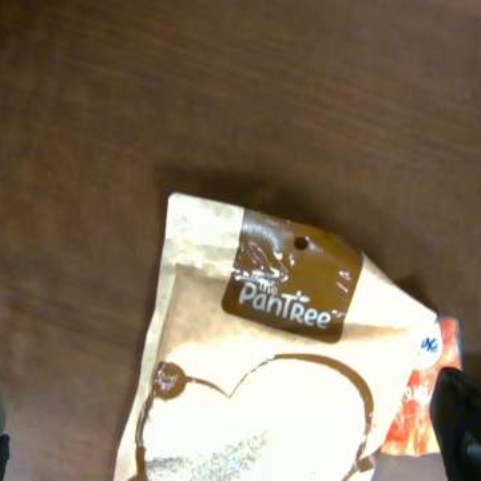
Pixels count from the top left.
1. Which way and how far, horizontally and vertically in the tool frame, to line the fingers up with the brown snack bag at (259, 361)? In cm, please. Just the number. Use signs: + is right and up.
2.3, -9.8
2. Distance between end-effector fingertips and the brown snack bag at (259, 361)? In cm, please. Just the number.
15.9
